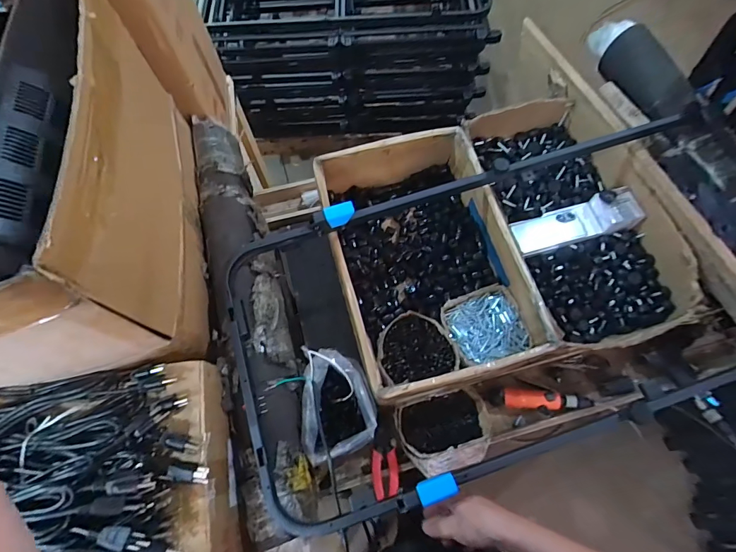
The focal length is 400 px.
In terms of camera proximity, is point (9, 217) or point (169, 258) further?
point (169, 258)

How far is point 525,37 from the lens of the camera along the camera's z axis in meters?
1.098

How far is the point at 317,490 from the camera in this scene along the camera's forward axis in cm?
71.8

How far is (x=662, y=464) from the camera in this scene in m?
1.297

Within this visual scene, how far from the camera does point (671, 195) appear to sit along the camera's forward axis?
31.97 inches

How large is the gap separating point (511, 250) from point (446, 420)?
37.1cm

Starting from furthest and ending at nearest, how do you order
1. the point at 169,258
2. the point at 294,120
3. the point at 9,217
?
the point at 294,120 > the point at 169,258 > the point at 9,217

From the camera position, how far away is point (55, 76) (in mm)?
503

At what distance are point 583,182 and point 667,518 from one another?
1156 millimetres

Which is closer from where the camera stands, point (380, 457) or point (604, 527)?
point (380, 457)

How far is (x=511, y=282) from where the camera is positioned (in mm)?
824

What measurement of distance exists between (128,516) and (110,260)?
12.63 inches

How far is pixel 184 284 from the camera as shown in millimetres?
659

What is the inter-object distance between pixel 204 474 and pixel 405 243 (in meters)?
0.628

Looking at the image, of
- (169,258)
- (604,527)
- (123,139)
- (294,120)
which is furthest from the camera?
(294,120)

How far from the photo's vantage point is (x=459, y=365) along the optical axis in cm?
78.0

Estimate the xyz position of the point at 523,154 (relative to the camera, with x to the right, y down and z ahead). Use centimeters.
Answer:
(41.9, -32.6, 106.6)

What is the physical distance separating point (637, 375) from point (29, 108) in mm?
1140

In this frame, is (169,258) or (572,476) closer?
(169,258)

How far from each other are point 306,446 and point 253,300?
0.890 ft

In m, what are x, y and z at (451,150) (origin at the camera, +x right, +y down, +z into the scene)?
(0.205, -0.307, 0.969)

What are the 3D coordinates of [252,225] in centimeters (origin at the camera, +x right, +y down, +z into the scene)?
(-23.1, -10.1, 79.4)

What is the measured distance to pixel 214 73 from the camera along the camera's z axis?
1050 mm
